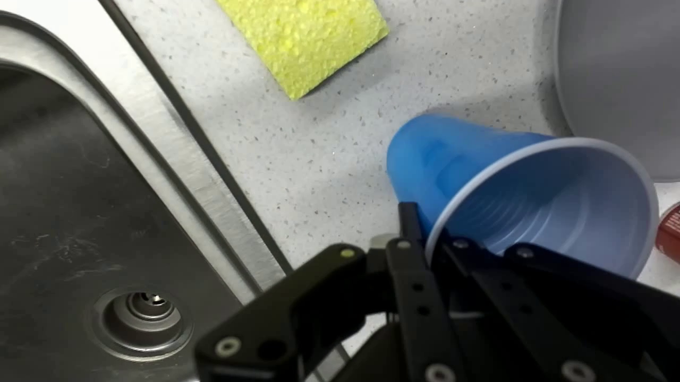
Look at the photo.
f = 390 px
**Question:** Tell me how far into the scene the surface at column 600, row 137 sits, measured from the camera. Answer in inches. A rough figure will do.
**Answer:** 11 inches.

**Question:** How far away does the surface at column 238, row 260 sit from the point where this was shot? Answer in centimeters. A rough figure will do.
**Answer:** 29 centimeters.

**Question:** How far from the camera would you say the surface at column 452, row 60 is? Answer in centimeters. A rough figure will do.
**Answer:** 25 centimeters.

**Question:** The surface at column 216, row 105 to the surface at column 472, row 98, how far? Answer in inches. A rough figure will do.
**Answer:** 7 inches.

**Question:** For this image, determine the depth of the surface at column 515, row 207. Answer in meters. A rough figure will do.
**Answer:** 0.21 meters.

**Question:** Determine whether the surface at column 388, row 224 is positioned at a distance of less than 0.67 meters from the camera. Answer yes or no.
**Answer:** Yes.

